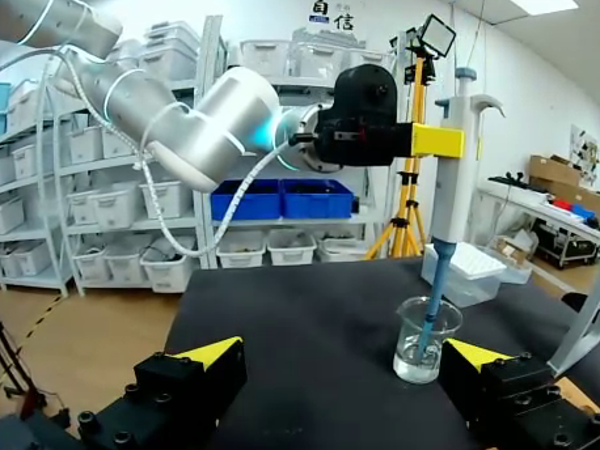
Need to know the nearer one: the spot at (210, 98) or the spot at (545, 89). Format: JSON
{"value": "spot at (210, 98)"}

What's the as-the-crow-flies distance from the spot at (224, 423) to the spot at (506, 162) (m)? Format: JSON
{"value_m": 3.26}

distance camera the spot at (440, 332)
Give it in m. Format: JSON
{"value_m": 0.22}

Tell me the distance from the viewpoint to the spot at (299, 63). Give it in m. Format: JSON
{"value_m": 1.47}

